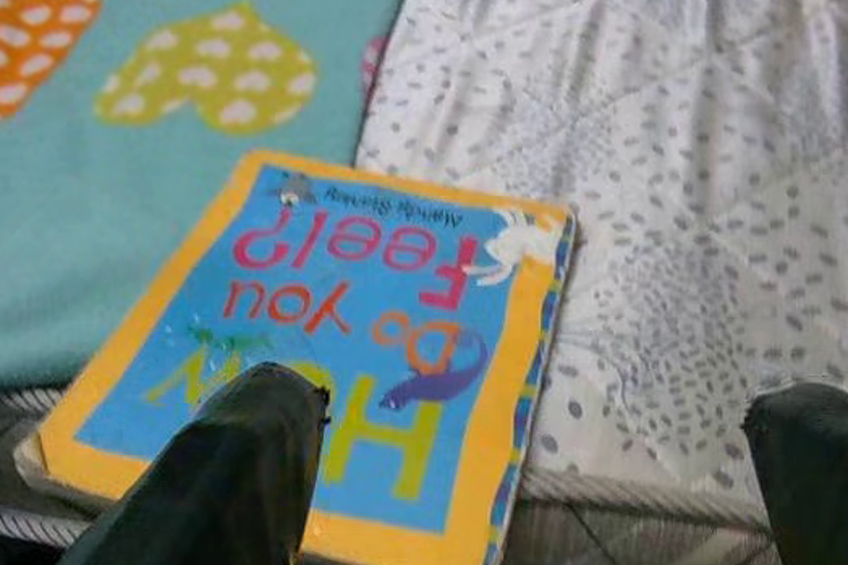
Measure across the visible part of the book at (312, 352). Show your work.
True size: about 16.3 cm
Endpoints: (131, 311), (533, 404)
Size in the image = sqrt((533 - 131)^2 + (404 - 311)^2) = 413 px
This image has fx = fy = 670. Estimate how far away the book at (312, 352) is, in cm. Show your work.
Depth = focal length * true size / size in the image = 670 * 16.3 / 413 = 26.4 cm
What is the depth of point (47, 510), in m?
0.28
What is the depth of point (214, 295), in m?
0.27
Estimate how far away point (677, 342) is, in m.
0.27
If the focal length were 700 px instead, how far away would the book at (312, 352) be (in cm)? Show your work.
Depth = focal length * true size / size in the image = 700 * 16.3 / 413 = 27.6 cm
